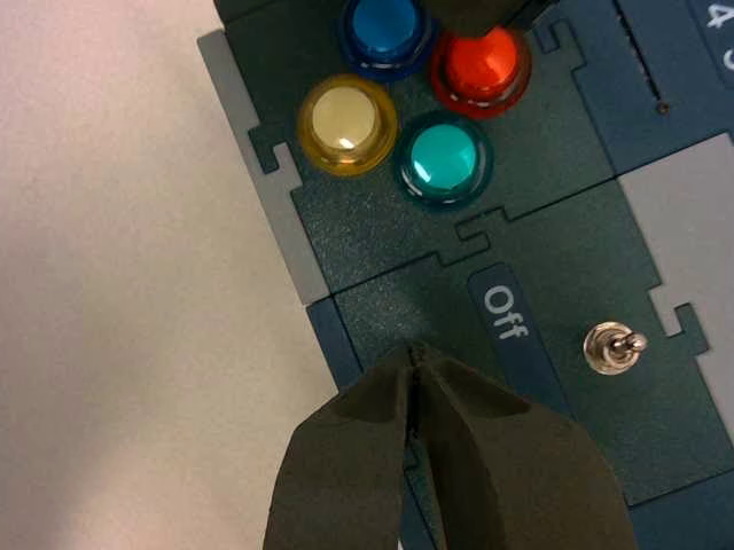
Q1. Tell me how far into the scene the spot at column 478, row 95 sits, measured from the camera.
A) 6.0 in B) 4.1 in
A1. A) 6.0 in

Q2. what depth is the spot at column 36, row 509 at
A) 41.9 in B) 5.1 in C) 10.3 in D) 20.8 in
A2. C) 10.3 in

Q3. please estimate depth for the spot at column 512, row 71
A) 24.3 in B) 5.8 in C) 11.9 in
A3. B) 5.8 in

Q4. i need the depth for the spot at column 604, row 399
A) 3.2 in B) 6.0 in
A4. B) 6.0 in

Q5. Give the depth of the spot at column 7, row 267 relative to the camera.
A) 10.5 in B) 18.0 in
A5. A) 10.5 in

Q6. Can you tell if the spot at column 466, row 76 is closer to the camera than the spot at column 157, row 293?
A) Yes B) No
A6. A) Yes

